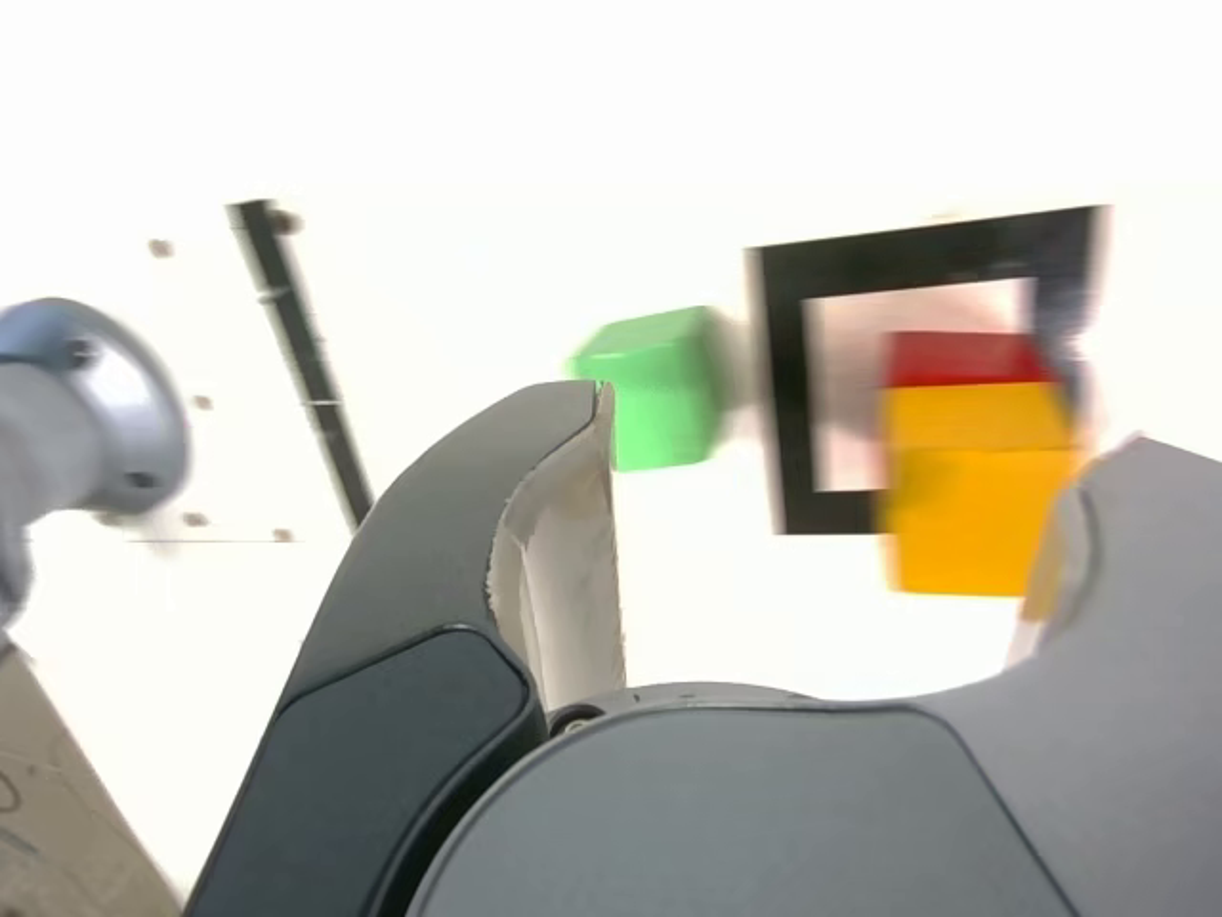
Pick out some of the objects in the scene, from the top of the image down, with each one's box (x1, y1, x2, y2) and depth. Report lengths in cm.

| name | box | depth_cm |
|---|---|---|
| black metal strip | [229, 201, 372, 529] | 28.2 |
| black square frame | [754, 206, 1102, 535] | 21.4 |
| green cube | [571, 308, 724, 472] | 22.0 |
| yellow cube | [882, 380, 1077, 596] | 16.9 |

